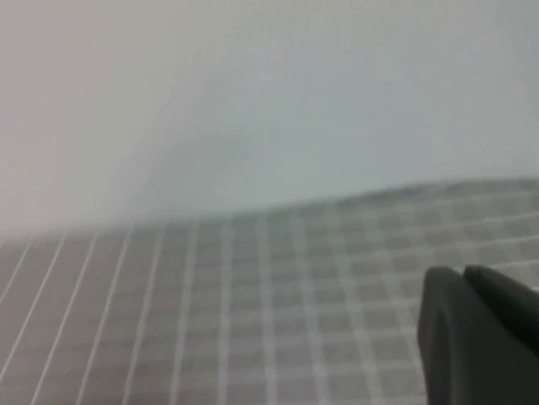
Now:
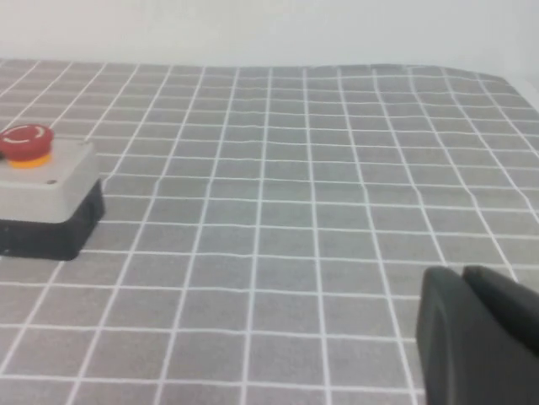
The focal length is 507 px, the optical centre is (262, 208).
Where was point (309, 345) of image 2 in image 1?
out of view
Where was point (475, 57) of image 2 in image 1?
[515, 164]
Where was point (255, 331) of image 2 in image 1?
out of view
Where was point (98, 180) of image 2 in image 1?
out of view
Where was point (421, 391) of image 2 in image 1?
on the gripper
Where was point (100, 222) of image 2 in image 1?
out of view
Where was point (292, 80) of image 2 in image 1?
[323, 224]
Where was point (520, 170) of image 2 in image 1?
out of view
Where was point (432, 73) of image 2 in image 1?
[470, 188]
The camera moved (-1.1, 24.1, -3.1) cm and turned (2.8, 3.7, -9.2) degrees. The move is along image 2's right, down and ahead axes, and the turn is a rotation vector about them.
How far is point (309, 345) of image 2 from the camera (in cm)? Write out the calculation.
In image 1: out of view, so can't triangulate
Depth ≈ 31.8 cm
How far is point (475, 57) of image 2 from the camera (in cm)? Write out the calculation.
In image 1: (515, 164)
Lens distortion: small
Without the rotation = (515, 164) rotated by (-2.8, -3.7, 9.2) degrees = (477, 227)
Shift in y = 227 − 57 = 170 px
Pixels from centre = 227 − 208 = 19 px
Depth = (focal length × move down − pixels from centre × move ahead) ÷ shift = (507 × 24.1 − 19 × (-3.1)) ÷ 170 = (12218.7 − (-58.9)) ÷ 170 = 12277.6 ÷ 170 = 72.2 cm
